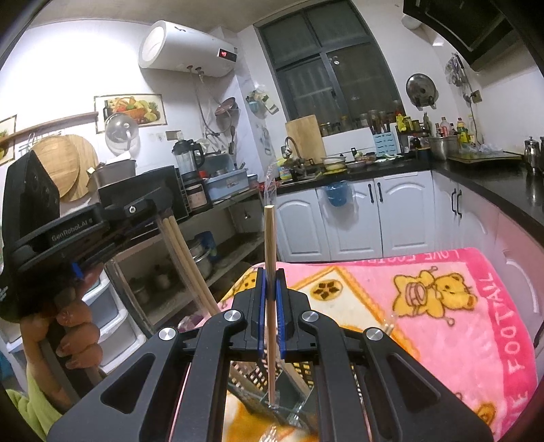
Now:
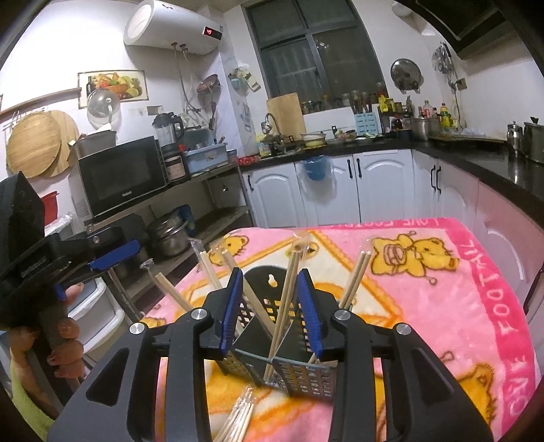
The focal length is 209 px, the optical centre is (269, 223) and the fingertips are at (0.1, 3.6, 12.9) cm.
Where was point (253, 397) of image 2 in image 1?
[277, 435]
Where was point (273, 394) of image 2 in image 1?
[295, 432]
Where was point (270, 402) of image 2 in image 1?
[292, 438]
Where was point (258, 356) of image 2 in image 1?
[284, 407]
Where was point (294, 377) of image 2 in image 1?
[315, 420]
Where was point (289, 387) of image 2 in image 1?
[310, 428]
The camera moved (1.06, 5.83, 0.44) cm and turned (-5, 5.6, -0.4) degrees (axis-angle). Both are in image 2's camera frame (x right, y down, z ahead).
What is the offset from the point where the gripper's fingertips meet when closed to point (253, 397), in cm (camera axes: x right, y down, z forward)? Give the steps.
Same point in image 1: (277, 435)
Lens distortion: too large to triangulate
Depth ~ 20.6 cm
Right of the camera ~ -2.1 cm
Down from the camera ~ 23.3 cm
From the fingertips = (right, down, depth) - fingertips = (-2.1, 23.3, 20.6) - (0.1, 3.6, 12.9) = (-2.2, 19.7, 7.7) cm
Between the fingers? no
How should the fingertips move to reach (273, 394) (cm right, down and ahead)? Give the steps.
Same point in image 1: (295, 432)
Lens distortion: too large to triangulate
Depth ~ 20.8 cm
Right of the camera ~ 0.5 cm
Down from the camera ~ 22.6 cm
From the fingertips = (right, down, depth) - fingertips = (0.5, 22.6, 20.8) - (0.1, 3.6, 12.9) = (0.4, 19.0, 7.9) cm
Between the fingers? no
